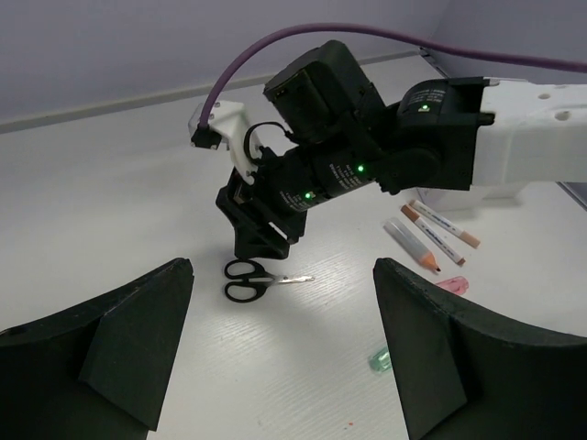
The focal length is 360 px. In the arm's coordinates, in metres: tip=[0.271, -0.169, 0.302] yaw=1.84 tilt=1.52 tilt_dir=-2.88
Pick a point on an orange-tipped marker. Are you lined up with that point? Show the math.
Orange-tipped marker: pixel (394, 226)
Where the gripper would land if lowered vertically: (246, 399)
Error right in the picture: about 0.204 m
Error up in the picture: about 0.240 m
Picture right, in the arm's axes = (cos(yaw), sin(yaw)) = (cos(1.84), sin(1.84)) = (-0.266, 0.964)
Picture up, in the arm's axes = (-sin(yaw), cos(yaw)) = (-0.964, -0.266)
Move = error right * picture right + error up * picture up = 0.204 * (-0.266, 0.964) + 0.240 * (-0.964, -0.266) = (-0.286, 0.133) m
Goal = tip + move = (0.271, -0.169) + (-0.286, 0.133) = (-0.015, -0.036) m
Length of the move = sqrt((-0.286)^2 + 0.133^2) = 0.315 m
Lined up (within 0.02 m)? 0.315 >= 0.02, so no
